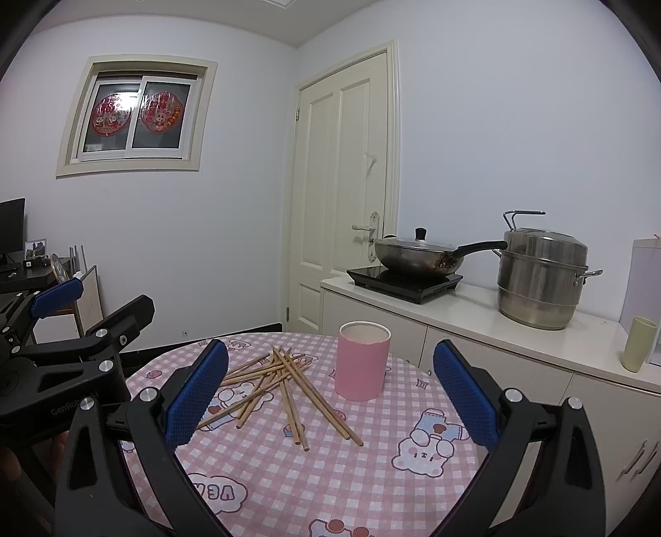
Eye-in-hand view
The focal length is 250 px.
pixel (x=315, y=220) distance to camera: 1.636 m.
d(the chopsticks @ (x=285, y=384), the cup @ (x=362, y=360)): 0.138 m.
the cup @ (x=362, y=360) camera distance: 0.348 m.
